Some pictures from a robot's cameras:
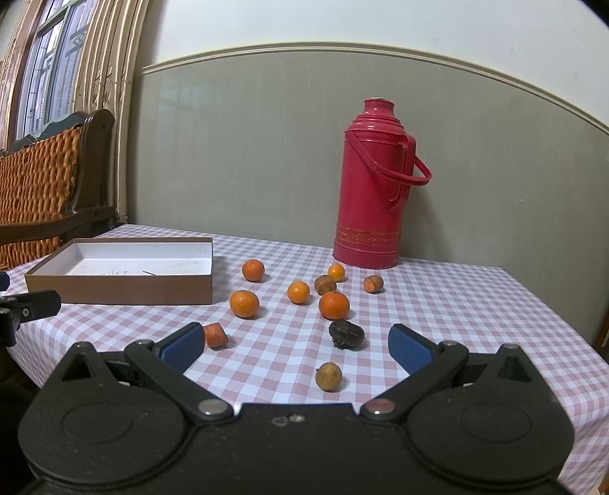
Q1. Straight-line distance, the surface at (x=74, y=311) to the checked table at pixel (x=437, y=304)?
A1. 57.5 cm

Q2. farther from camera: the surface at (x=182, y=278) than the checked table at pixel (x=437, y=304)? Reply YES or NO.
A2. NO

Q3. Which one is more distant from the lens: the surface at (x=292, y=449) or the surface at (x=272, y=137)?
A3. the surface at (x=272, y=137)

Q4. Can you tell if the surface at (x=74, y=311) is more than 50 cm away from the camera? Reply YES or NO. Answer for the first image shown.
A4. NO

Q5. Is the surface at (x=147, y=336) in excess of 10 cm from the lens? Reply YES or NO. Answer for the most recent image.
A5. YES

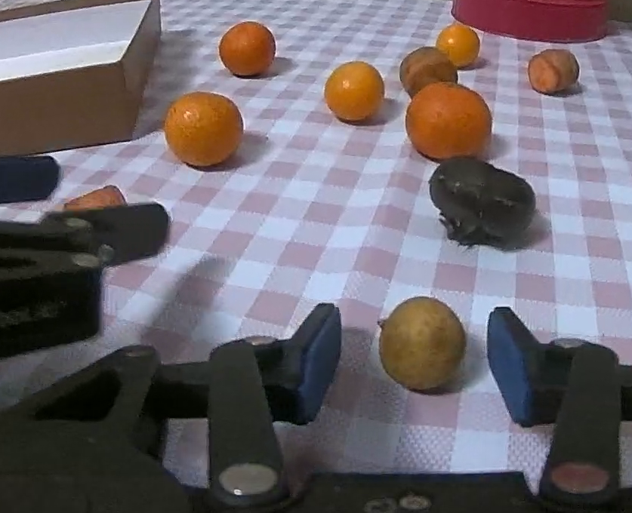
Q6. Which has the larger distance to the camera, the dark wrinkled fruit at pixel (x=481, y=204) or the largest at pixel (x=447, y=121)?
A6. the largest

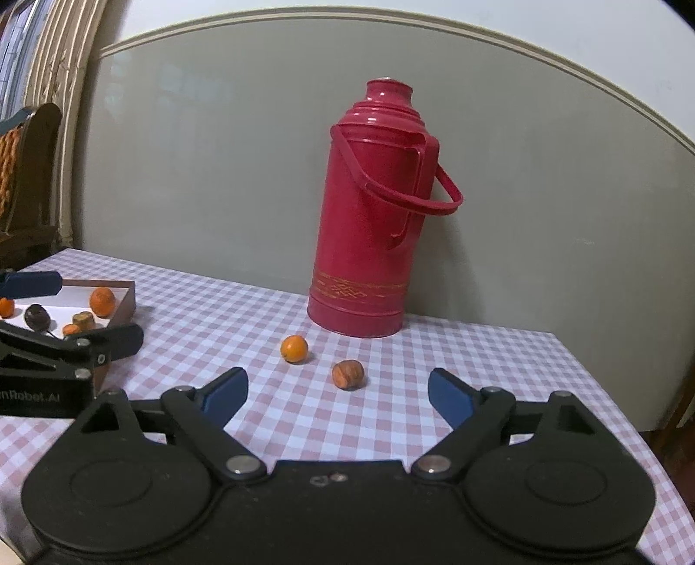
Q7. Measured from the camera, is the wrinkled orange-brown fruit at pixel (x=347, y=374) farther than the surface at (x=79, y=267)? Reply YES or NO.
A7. NO

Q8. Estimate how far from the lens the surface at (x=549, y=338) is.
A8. 53.0 cm

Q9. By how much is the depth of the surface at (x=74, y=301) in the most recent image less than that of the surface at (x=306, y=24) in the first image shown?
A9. 24.1 cm

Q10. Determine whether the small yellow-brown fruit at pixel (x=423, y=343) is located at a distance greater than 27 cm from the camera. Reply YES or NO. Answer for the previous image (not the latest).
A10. NO

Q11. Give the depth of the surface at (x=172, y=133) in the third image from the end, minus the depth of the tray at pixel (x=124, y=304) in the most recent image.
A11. 41.6 cm

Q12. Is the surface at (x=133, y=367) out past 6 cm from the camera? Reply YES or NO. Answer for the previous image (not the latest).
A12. YES

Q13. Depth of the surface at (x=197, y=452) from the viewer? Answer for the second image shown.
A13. 13.6 cm

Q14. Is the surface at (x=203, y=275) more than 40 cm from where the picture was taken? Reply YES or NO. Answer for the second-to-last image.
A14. NO

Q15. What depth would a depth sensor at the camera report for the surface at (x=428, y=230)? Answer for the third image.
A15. 54.2 cm

